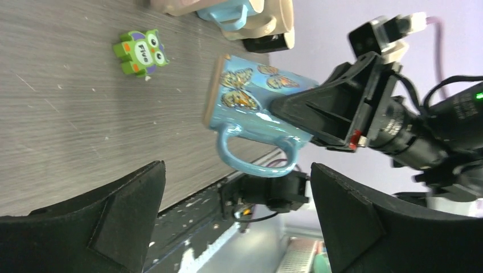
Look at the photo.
Operator: A bar sliding in from the left side of the image would reach which one last, the blue butterfly mug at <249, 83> or the green owl block at <139, 50>?
Robot: the blue butterfly mug
Operator: Would pushing the green owl block at <139, 50> away from the blue butterfly mug send it rightward in this image?
Robot: no
